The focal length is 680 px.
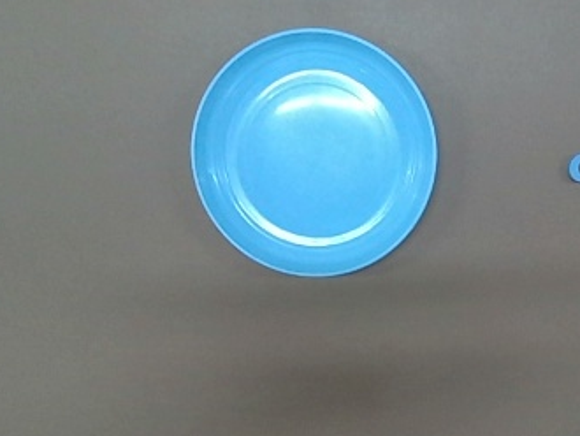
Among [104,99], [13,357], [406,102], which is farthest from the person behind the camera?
[13,357]

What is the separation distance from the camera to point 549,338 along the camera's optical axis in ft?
1.866

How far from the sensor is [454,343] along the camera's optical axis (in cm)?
58.0

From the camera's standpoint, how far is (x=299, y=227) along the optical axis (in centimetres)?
58.1

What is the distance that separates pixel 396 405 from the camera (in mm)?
593

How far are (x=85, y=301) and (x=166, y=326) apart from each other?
0.073 m

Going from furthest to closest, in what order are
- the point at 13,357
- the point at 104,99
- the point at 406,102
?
the point at 13,357 → the point at 104,99 → the point at 406,102

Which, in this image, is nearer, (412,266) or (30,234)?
(412,266)

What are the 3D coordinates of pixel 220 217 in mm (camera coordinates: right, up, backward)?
(-55, 0, -575)

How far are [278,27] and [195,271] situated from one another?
0.216 m

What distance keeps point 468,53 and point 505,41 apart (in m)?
0.031

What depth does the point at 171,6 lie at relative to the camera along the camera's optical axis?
57.6 centimetres

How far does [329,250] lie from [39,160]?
25.6 cm

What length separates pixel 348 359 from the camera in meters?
0.594

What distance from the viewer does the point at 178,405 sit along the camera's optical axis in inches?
24.34

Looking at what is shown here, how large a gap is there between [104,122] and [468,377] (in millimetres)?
380

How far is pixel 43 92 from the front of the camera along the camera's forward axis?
599 mm

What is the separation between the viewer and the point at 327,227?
1.895ft

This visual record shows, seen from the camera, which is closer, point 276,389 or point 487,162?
point 487,162

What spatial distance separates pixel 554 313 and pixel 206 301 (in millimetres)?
303

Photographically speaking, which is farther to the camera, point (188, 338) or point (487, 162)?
point (188, 338)

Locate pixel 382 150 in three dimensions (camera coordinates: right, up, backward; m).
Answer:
(0.077, 0.056, -0.563)

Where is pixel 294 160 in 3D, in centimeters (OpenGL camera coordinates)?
(0.5, 4.7, -57.4)
